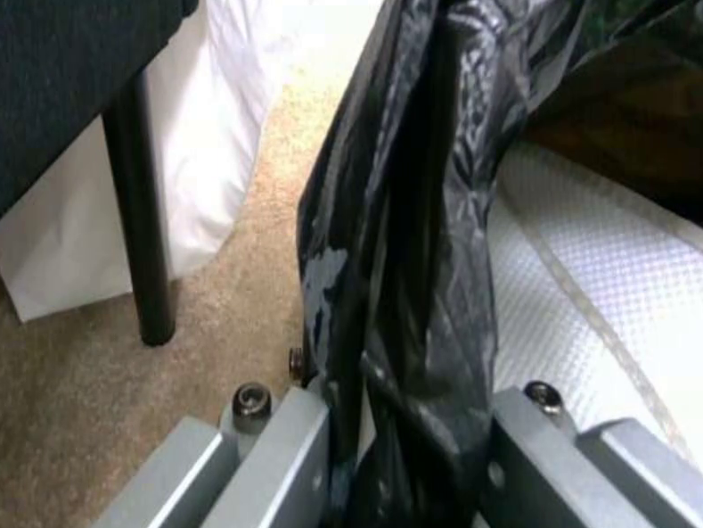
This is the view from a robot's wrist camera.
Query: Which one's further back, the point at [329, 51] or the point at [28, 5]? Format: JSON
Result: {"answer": "point at [329, 51]"}
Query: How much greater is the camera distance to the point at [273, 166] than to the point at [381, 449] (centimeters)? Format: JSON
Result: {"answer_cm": 36.3}
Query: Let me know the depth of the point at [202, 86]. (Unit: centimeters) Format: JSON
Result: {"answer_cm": 25.3}
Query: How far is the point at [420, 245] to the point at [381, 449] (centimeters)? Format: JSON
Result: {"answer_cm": 3.2}
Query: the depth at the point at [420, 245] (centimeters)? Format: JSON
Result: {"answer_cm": 7.9}
